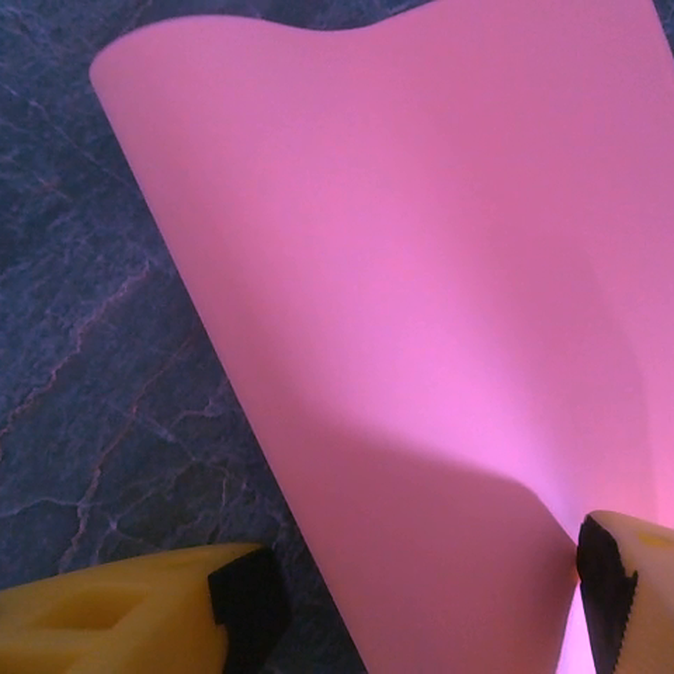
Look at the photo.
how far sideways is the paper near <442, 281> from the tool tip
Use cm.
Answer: 0.4 centimetres to the right.
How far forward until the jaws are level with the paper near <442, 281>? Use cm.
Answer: 1.5 centimetres.
